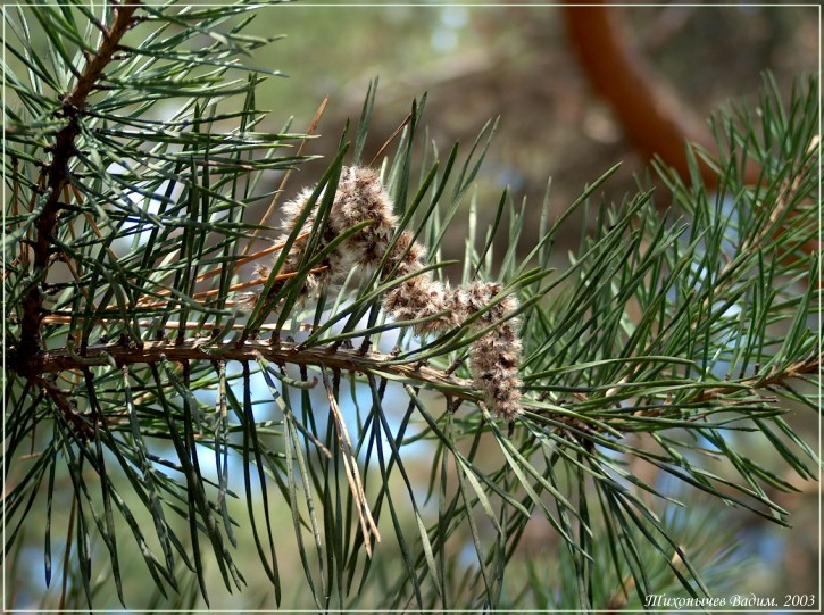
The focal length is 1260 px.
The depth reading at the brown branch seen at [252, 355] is 303 mm.
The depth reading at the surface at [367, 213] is 306 mm.
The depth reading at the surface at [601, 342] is 335 mm.
